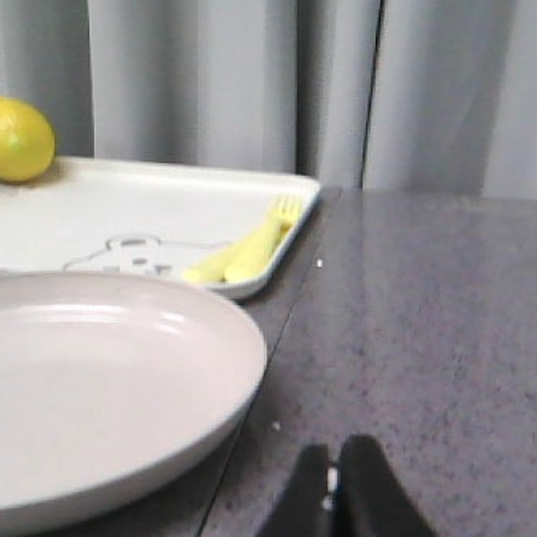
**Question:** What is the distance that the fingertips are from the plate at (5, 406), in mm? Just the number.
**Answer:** 252

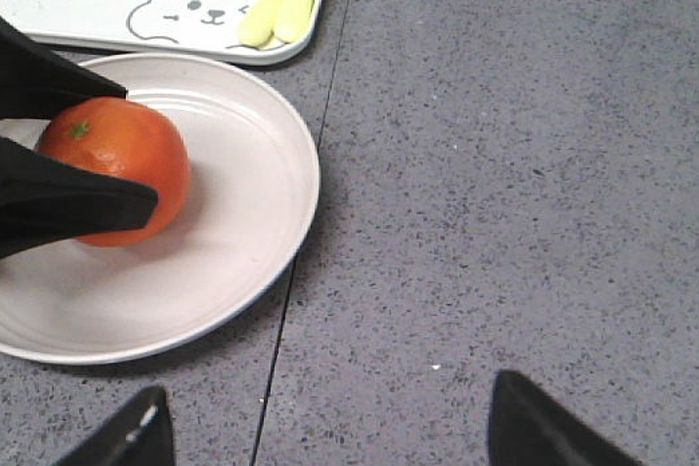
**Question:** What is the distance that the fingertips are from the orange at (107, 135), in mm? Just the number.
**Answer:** 212

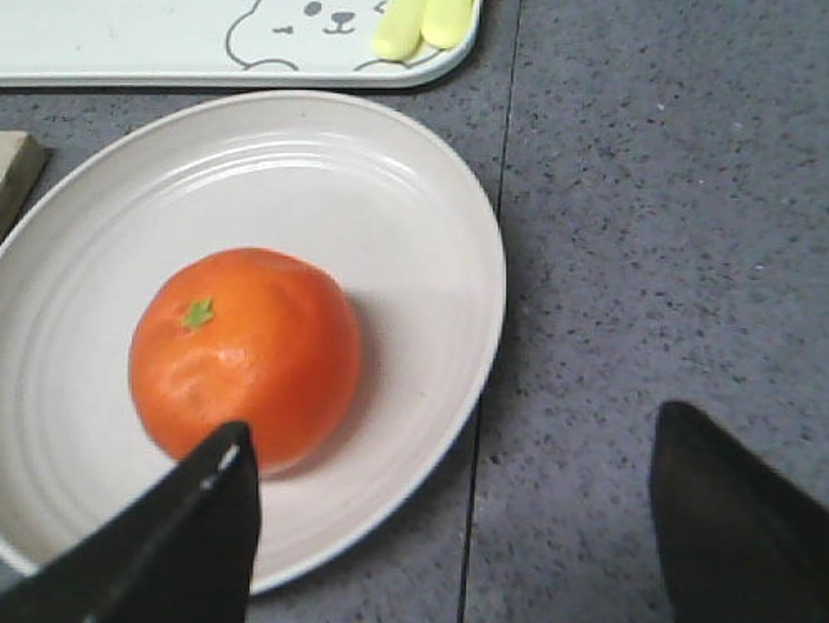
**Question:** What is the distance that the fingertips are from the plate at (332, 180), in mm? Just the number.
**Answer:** 237

